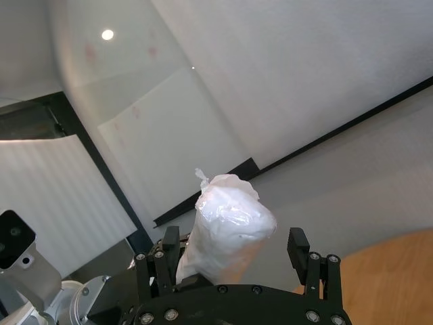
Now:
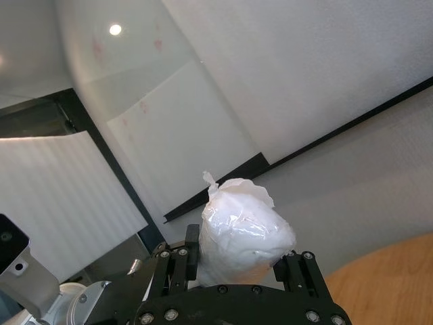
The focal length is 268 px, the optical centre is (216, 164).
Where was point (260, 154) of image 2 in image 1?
[251, 159]
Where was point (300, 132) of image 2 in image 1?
[288, 138]
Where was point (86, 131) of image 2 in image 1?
[75, 135]
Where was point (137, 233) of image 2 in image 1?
[126, 238]
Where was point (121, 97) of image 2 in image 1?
[113, 101]
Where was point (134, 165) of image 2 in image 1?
[124, 169]
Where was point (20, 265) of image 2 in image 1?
[27, 259]
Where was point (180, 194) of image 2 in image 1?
[171, 198]
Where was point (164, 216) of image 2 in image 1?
[154, 220]
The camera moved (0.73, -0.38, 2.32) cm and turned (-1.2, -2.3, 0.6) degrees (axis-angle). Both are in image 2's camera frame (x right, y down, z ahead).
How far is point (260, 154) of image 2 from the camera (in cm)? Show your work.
In image 1: (251, 159)
Lens distortion: small
Corrected for the turn = (251, 159) rotated by (1.2, 2.3, -0.6) degrees = (262, 153)
Shift in x = 262 - 260 = 2 px, too small to triangulate
Depth ≈ 75.0 cm
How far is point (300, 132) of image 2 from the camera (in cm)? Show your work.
In image 1: (288, 138)
Lens distortion: small
Corrected for the turn = (288, 138) rotated by (1.2, 2.3, -0.6) degrees = (300, 131)
Shift in y = 131 - 132 = -1 px, too small to triangulate
Depth ≈ 60.1 cm
